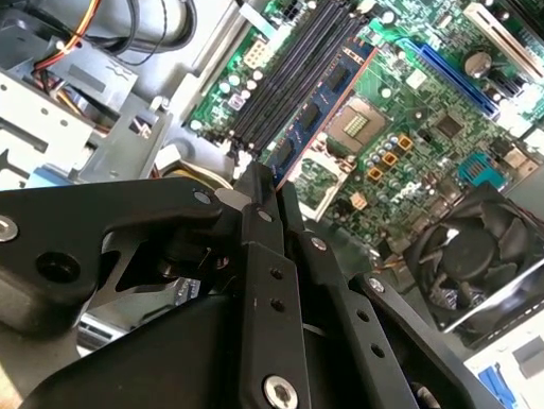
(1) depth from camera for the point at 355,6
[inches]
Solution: 12
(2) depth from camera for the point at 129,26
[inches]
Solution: 13
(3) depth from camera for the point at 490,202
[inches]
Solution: 13
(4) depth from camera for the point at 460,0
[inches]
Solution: 12
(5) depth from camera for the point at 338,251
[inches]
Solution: 16
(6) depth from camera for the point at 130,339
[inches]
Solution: 3
